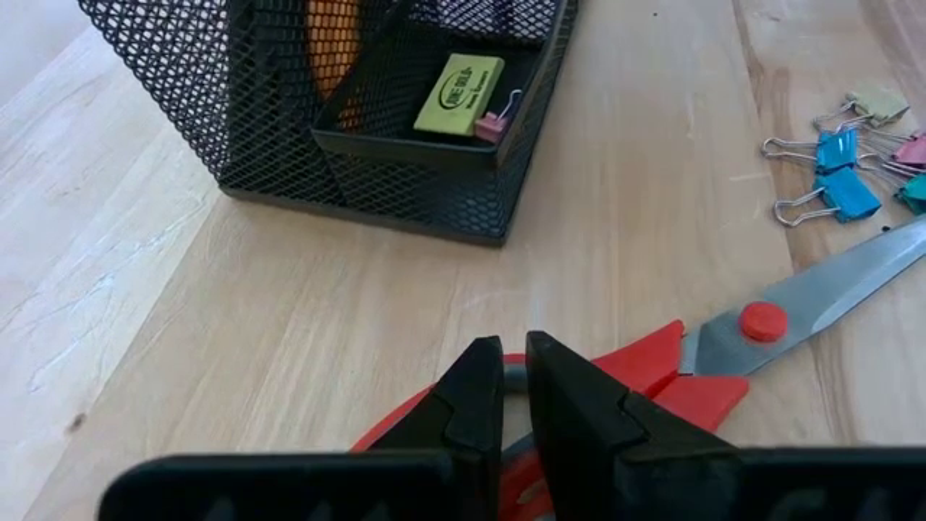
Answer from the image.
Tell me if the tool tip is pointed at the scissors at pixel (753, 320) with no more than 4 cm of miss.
No
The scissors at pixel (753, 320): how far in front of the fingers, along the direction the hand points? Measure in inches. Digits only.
0.4
